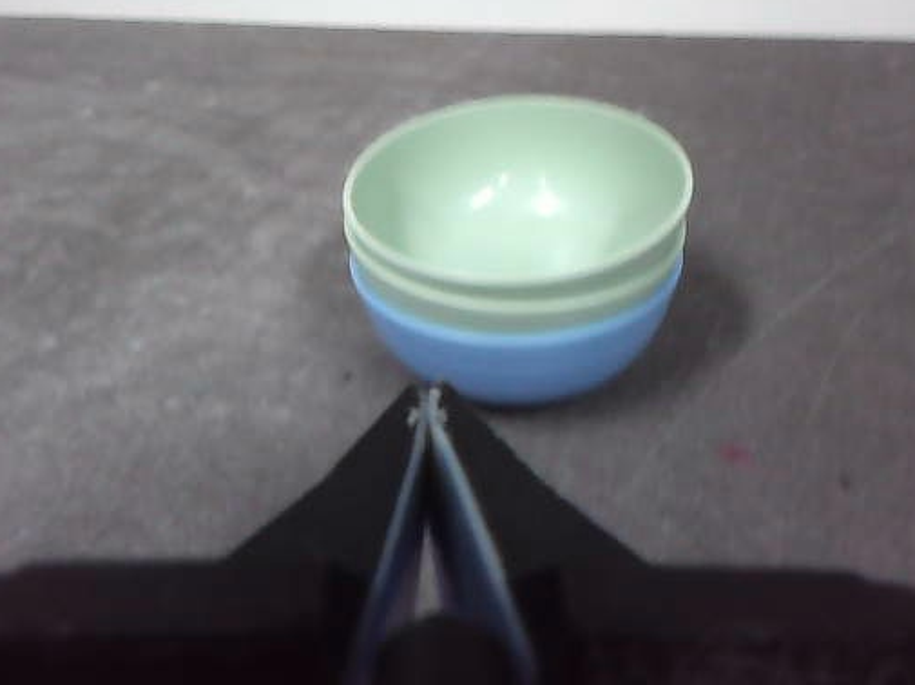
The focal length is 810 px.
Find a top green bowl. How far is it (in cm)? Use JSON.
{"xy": [500, 194], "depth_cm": 37.8}
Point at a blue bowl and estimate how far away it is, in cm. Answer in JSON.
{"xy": [510, 368], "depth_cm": 29.2}
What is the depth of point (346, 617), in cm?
6.8
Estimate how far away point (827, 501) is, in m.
0.284
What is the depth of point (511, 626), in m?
0.075
